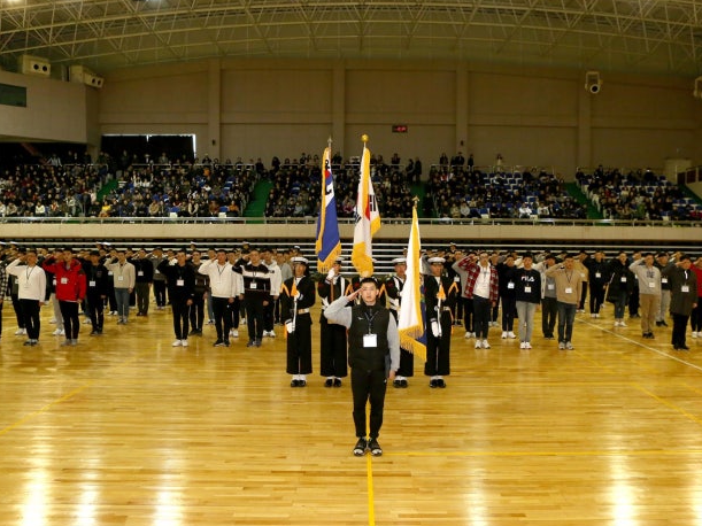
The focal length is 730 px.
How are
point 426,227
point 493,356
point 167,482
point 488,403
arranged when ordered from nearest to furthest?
point 167,482
point 488,403
point 493,356
point 426,227

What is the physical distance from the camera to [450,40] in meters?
36.1

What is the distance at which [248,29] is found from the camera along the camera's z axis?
35.7m

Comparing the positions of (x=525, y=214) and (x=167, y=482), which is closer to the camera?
(x=167, y=482)

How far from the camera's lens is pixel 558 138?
39146 mm

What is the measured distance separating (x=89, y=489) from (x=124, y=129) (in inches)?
1452

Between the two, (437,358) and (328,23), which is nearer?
(437,358)

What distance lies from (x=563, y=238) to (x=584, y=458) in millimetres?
25377

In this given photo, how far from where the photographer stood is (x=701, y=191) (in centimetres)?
3496

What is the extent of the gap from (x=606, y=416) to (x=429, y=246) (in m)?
21.4

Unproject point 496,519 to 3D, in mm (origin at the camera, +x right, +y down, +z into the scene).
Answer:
(1040, 1829, 5169)

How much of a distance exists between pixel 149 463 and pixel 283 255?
10085 mm

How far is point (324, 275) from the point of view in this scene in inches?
396

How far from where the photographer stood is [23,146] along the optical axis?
3993 centimetres

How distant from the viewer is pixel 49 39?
33088mm

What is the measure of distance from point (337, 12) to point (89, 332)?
22.4 m

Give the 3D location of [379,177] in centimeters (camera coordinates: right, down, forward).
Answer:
(138, -411, 3506)

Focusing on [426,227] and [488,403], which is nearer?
[488,403]

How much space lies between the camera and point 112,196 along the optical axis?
3454 centimetres

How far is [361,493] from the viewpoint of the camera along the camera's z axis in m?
5.68

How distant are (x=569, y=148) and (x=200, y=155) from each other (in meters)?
19.9

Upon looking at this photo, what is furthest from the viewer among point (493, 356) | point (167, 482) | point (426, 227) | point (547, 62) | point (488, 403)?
point (547, 62)

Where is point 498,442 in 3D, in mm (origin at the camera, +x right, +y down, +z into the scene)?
(1432, 1750, 7067)
